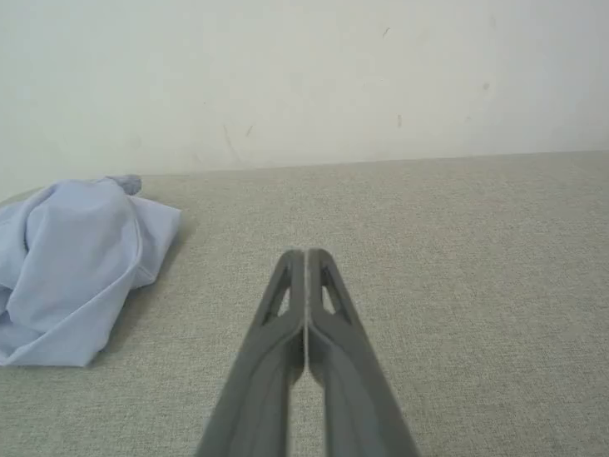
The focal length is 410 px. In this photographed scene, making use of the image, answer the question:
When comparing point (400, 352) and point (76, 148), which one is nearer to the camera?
point (400, 352)

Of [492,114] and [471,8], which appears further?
[492,114]

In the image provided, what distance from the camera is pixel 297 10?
0.525 m

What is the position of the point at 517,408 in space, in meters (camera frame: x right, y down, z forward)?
(0.119, 0.101, 0.230)

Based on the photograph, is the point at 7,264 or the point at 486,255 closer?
the point at 7,264

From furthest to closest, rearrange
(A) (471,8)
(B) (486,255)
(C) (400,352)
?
(A) (471,8) > (B) (486,255) > (C) (400,352)

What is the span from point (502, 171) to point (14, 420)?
47.2cm

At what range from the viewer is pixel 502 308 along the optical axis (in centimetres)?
28.0

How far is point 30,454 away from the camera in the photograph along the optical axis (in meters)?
0.235

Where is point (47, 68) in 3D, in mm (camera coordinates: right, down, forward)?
(-363, -225, 569)

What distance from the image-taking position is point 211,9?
1.719 feet

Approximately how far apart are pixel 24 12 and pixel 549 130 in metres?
0.779

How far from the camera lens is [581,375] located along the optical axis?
24.0cm

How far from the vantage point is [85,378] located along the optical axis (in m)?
0.267

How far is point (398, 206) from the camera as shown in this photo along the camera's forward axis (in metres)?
0.390

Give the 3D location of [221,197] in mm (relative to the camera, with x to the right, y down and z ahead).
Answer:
(-88, -33, 436)

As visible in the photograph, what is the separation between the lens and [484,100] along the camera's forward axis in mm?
602

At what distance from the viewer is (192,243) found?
368mm

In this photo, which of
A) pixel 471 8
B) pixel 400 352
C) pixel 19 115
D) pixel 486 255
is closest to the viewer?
pixel 400 352

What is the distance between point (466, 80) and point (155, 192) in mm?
459

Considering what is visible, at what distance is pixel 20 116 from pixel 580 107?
859 mm

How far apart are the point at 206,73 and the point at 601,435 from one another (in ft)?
1.885

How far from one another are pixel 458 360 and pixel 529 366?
4.2 cm
